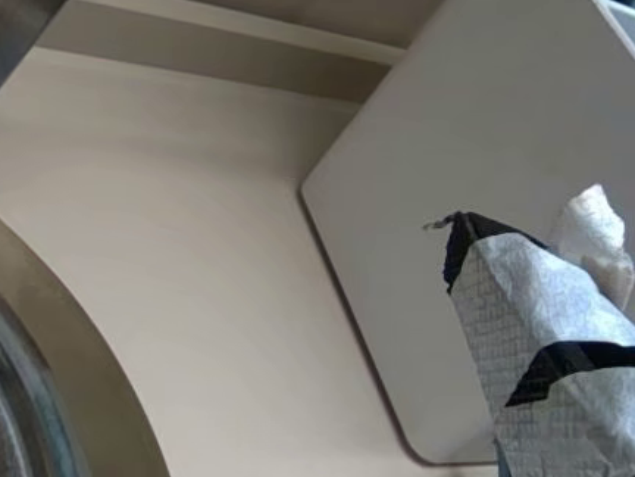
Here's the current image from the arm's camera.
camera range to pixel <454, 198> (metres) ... 0.37
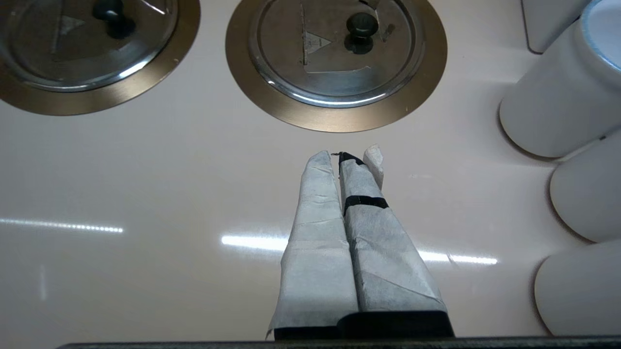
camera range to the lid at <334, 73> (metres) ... 0.39
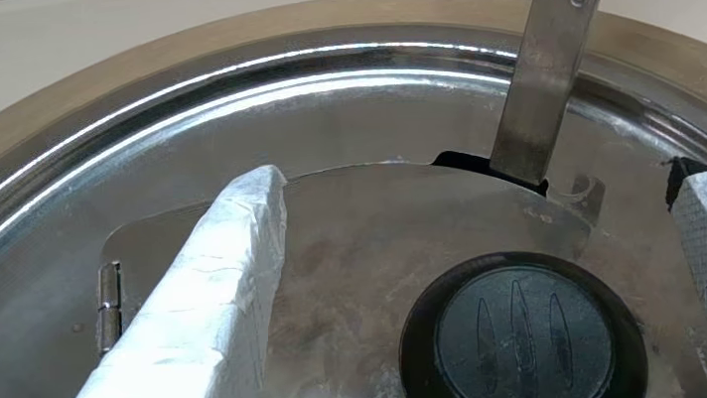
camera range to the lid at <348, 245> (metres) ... 0.14
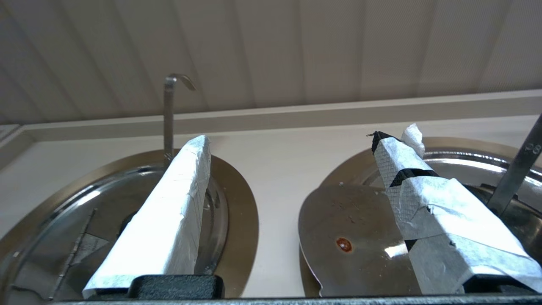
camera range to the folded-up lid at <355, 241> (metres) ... 0.24
